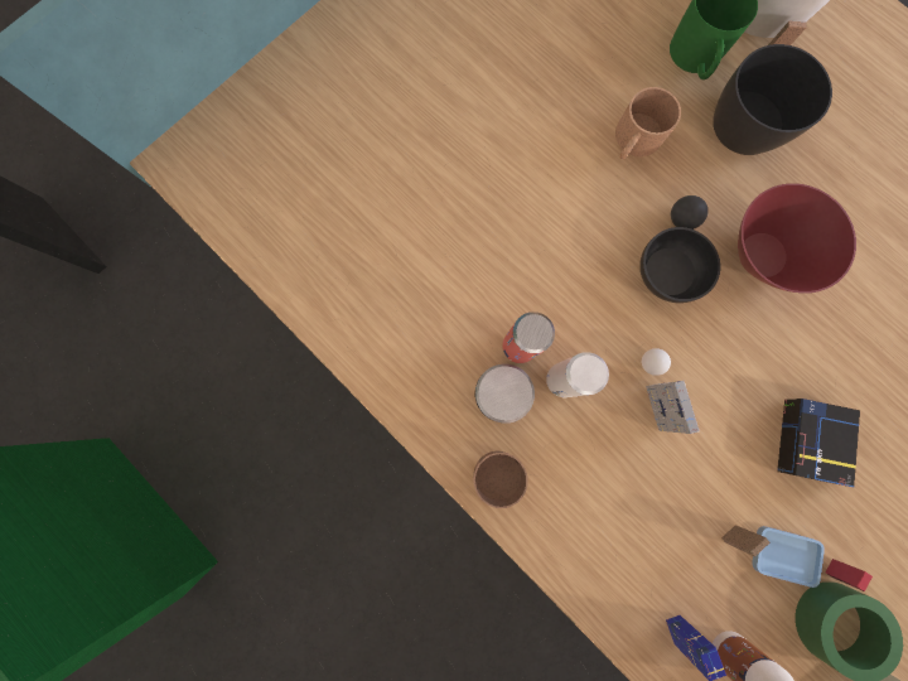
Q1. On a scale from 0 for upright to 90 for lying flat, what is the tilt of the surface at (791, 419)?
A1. 0°

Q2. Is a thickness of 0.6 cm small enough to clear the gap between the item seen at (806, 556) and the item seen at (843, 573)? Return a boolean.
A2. true

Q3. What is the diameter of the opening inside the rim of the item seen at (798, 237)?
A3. 15.6 cm

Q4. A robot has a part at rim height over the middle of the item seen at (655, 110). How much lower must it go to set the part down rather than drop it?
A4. 6.0 cm

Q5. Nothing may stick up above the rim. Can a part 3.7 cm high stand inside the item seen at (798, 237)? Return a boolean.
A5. true

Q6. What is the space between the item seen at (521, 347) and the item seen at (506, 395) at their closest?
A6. 0.8 cm

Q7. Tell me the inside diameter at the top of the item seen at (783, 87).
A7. 13.4 cm

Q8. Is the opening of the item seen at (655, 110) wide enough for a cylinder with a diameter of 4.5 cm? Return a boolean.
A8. true

